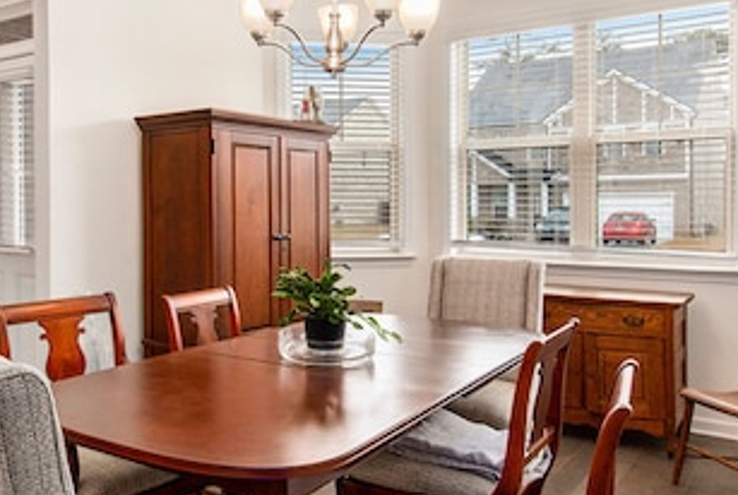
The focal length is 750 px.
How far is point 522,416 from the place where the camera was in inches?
74.2

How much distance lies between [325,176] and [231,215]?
36.1 inches

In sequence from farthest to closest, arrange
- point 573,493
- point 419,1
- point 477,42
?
point 477,42
point 573,493
point 419,1

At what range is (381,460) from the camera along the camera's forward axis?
2241 millimetres

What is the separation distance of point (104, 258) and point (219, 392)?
2050 millimetres

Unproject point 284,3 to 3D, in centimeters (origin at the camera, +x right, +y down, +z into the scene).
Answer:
(-29, -83, 249)

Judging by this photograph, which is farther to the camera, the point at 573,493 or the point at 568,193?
the point at 568,193

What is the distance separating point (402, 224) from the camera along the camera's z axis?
5.23 metres

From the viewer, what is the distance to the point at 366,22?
5.26m

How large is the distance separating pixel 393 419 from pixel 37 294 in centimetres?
255

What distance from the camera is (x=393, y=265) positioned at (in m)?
5.22

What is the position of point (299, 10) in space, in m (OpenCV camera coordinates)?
(-0.49, -1.65, 5.08)

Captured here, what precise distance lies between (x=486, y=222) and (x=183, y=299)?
2776 millimetres

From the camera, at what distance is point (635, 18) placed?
15.1 ft

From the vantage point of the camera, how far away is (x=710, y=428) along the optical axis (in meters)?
4.46

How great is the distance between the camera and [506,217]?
5053mm

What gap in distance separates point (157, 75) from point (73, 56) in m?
0.58

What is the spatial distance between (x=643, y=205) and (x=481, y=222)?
1.00 meters

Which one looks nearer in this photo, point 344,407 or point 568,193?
point 344,407

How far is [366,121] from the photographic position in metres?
5.22

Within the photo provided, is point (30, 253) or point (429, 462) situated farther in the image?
point (30, 253)

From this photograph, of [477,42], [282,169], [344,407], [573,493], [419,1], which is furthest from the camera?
[477,42]

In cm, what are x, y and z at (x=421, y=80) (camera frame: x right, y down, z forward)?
(35, -116, 519)
